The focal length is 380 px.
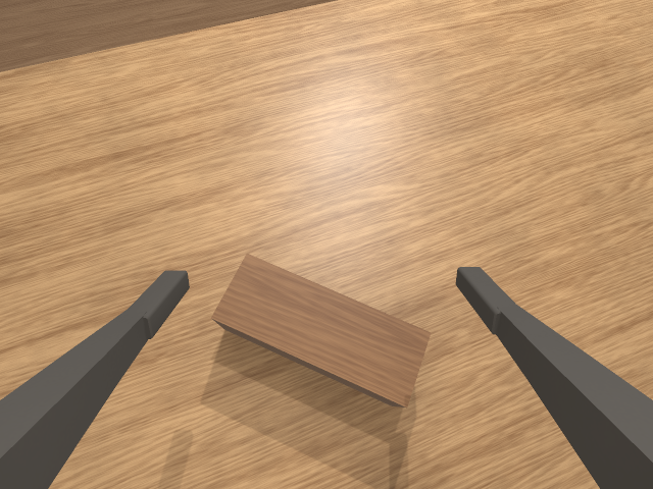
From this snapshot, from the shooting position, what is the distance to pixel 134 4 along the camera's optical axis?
1427mm

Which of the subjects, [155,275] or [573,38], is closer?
[155,275]

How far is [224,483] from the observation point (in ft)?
0.75

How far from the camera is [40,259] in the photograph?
0.900 feet

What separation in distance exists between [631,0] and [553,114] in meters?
0.21

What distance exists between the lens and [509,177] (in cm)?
32.2

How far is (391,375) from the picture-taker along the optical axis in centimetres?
21.7

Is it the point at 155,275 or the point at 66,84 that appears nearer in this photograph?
the point at 155,275

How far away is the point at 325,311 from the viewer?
0.750 feet

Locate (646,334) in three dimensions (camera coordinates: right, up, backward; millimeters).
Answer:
(234, -66, -277)

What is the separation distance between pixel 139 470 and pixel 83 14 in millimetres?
1715

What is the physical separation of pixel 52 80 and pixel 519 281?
430 millimetres

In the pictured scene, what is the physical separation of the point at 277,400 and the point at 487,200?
22.6 cm

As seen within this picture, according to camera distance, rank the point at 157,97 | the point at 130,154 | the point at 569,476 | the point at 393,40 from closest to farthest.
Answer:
1. the point at 569,476
2. the point at 130,154
3. the point at 157,97
4. the point at 393,40

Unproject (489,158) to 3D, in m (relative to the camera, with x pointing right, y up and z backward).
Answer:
(0.142, 0.075, -0.329)

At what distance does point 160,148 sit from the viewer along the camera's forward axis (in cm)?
31.5

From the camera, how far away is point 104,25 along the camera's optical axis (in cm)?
137.8
